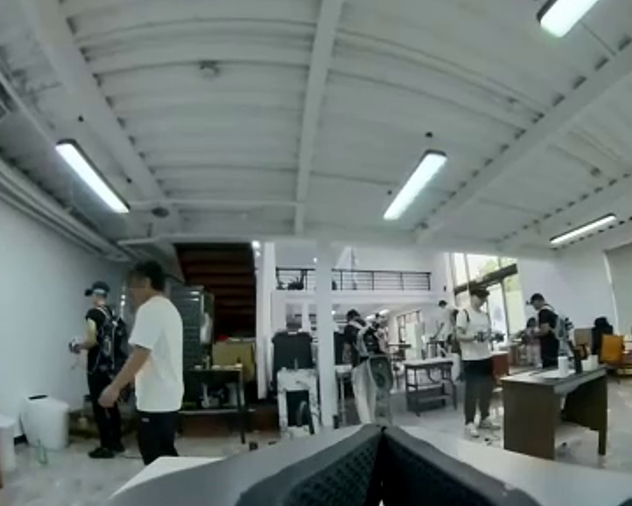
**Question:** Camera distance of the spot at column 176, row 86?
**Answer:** The spot at column 176, row 86 sits about 174.1 cm away.

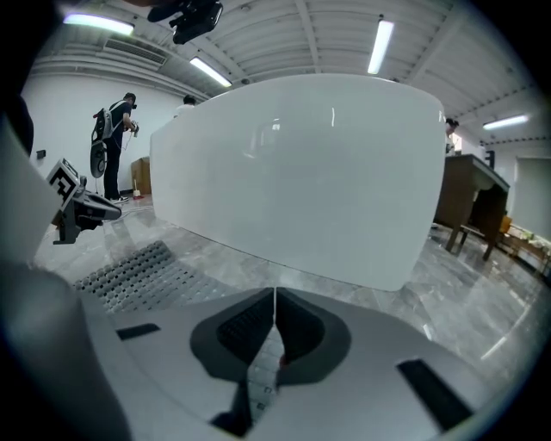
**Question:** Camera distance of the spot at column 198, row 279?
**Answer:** The spot at column 198, row 279 sits about 29.1 cm away.

